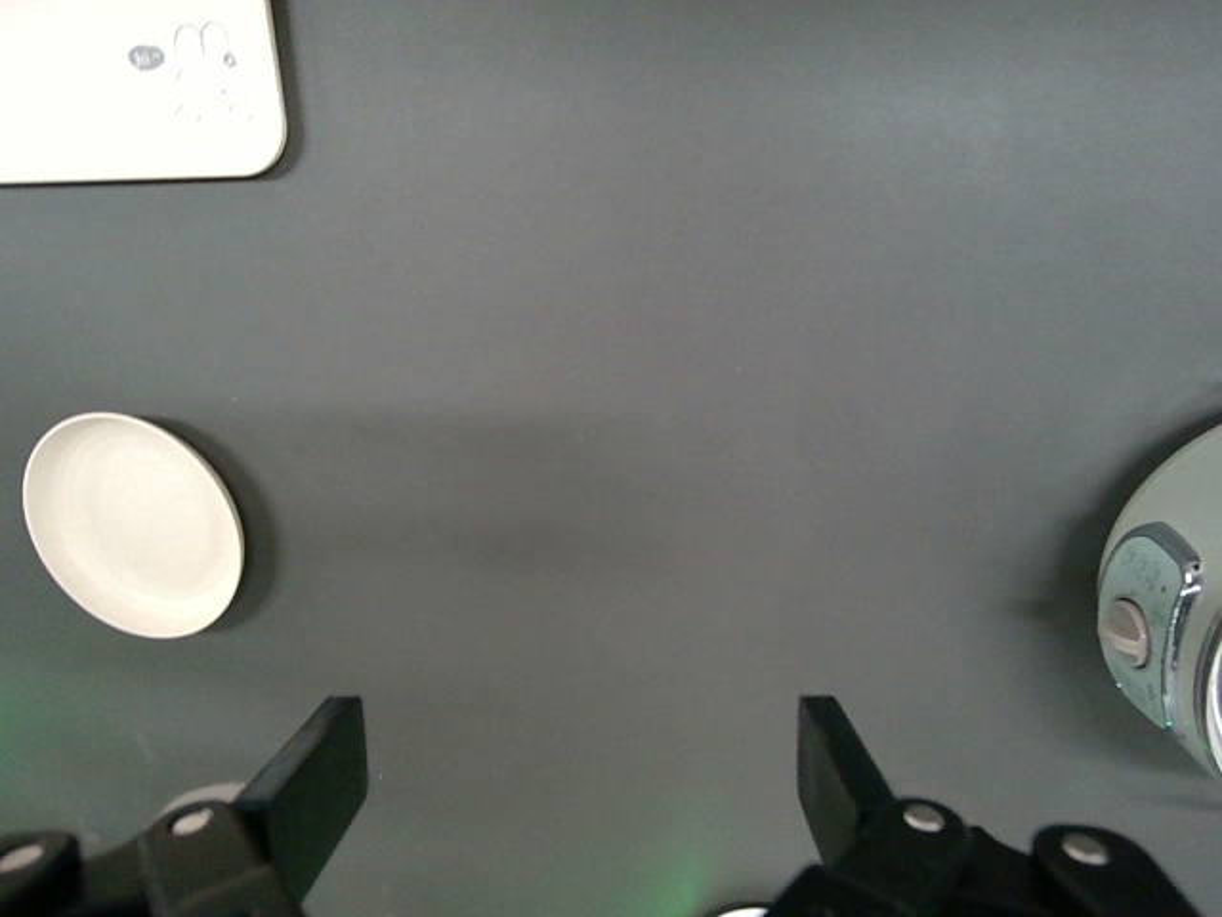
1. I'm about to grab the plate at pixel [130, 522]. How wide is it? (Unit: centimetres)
19.9 centimetres
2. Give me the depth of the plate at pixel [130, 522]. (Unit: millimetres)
627 millimetres
